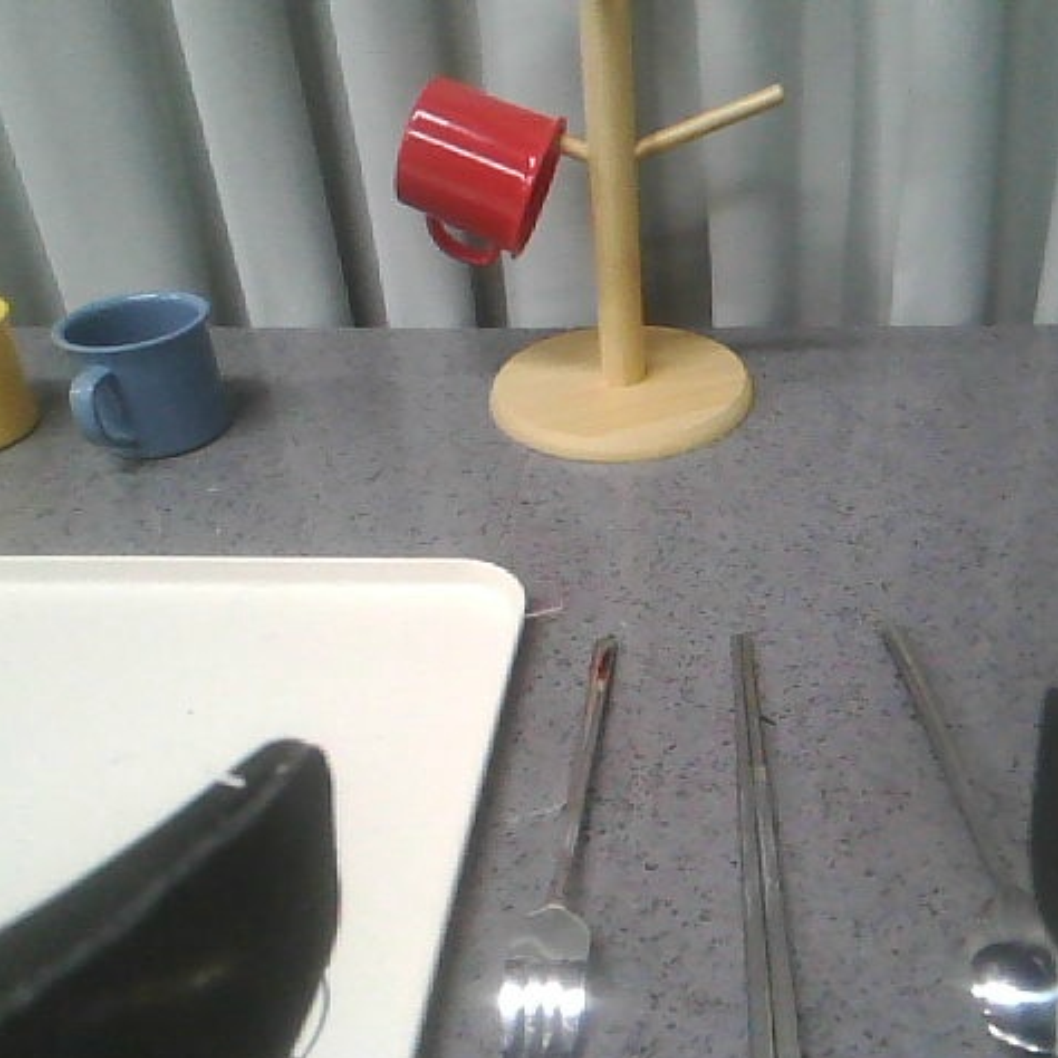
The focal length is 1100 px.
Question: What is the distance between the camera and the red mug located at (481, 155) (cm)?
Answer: Approximately 54.7 centimeters.

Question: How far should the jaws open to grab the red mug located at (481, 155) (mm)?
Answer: Around 74 millimeters across.

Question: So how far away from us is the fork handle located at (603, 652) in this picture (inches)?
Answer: Maybe 17.6 inches.

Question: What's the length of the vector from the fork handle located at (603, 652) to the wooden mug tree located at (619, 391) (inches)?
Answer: Around 8.3 inches, point to point.

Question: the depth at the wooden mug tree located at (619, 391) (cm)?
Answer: 61.6 centimeters from the camera.

